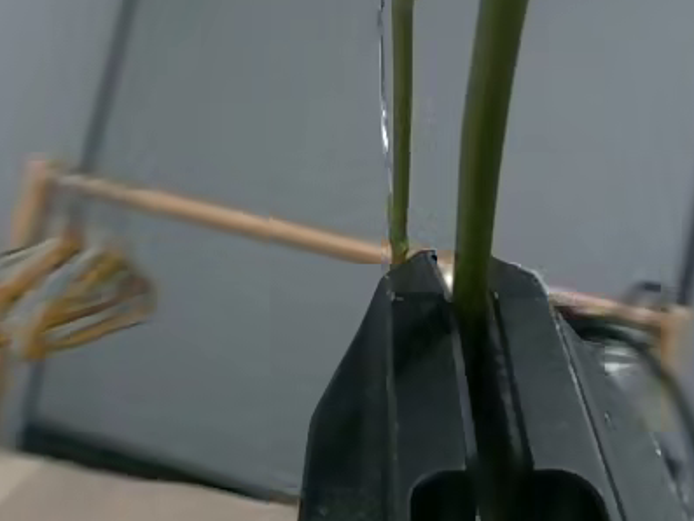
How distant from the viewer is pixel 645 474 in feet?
0.204

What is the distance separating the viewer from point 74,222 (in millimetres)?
836

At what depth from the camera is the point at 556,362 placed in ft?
0.227

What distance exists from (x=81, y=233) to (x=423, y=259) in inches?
32.25

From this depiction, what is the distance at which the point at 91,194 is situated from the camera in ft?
2.707

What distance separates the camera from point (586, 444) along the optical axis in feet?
0.205

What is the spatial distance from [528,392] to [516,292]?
14 millimetres

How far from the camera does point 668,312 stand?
75.9 cm

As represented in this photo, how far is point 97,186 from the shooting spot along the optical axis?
0.822 meters

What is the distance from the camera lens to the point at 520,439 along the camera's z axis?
6.3 cm

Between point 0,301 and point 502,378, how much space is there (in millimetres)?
758

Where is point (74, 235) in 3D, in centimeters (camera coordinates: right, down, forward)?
(-32.3, -3.0, 82.7)

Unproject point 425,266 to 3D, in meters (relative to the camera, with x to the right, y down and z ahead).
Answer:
(0.010, 0.001, 0.085)

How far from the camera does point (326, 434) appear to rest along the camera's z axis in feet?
0.225

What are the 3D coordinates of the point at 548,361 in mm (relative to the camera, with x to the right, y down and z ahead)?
(20, 10, 69)
